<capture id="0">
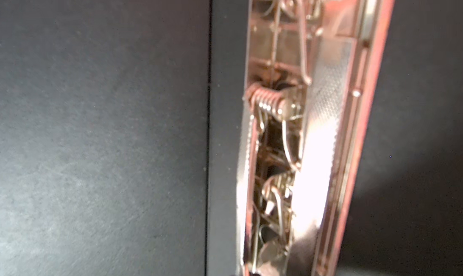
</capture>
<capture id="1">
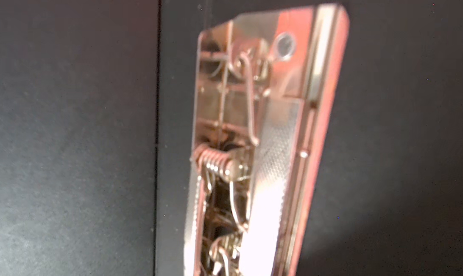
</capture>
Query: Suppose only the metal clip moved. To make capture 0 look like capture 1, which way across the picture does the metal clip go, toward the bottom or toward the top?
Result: toward the bottom
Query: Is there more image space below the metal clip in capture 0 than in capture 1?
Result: yes
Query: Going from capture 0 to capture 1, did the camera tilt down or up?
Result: up
